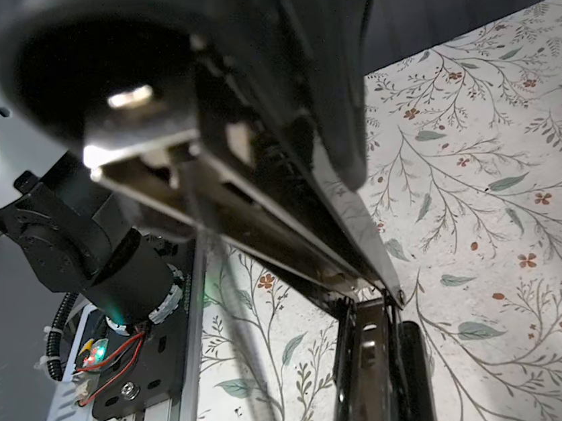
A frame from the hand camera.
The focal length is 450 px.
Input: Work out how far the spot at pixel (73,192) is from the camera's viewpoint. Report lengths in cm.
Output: Its depth is about 34.1 cm.
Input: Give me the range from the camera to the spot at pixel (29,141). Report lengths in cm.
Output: 33.1 cm or so.
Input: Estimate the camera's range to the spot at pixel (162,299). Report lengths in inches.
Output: Somewhere near 16.1 in.
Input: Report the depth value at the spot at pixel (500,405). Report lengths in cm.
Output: 23.6 cm.
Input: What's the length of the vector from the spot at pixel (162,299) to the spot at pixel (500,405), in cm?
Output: Around 28.5 cm.
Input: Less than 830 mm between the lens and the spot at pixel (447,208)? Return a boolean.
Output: true
